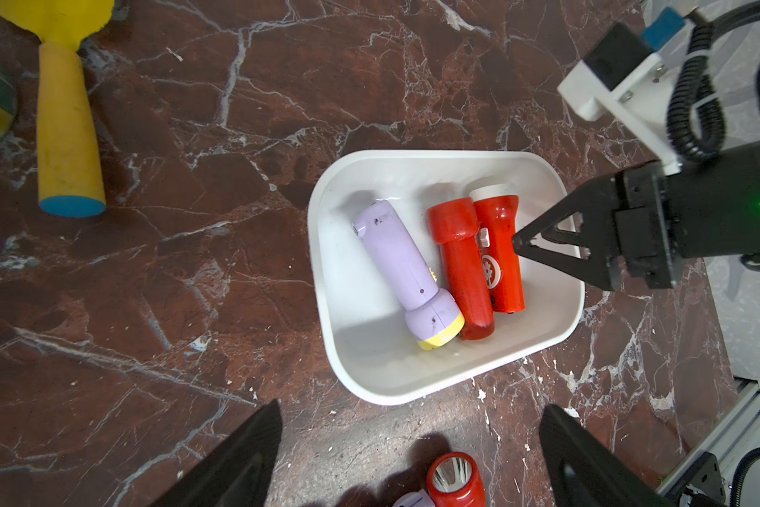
- If I crop a thin strip at a time from the right side, which of the yellow toy shovel or the red flashlight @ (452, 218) stays in the picture longer?
A. the red flashlight
B. the yellow toy shovel
- B
- Which side edge of the image is the yellow toy shovel close to, left or right?
A. left
B. right
- A
- Towing the red flashlight and the yellow toy shovel away from the lens together, is the red flashlight the trailing one?
A. yes
B. no
- B
